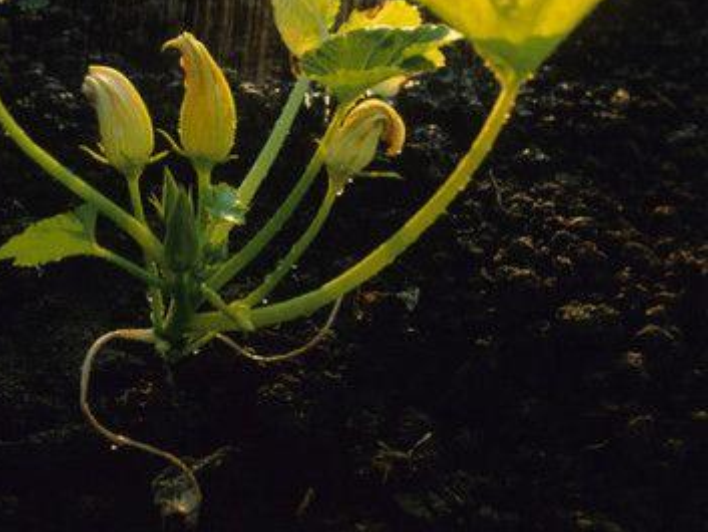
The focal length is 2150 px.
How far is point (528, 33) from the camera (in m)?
0.91
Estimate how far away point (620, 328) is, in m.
1.09
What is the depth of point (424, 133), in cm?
125.8
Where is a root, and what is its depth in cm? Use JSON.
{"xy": [135, 442], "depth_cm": 98.8}
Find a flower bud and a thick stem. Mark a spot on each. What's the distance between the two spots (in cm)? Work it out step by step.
Flower bud: pixel (205, 105), depth ≈ 100.7 cm
Thick stem: pixel (394, 241), depth ≈ 98.0 cm
Gap in the image plane ≈ 10.6 cm
Depth gap = 100.7 - 98.0 = 2.7 cm
Total distance = sqrt(gap in the image plane^2 + depth gap^2) = sqrt(10.6^2 + 2.7^2) = 10.9 cm
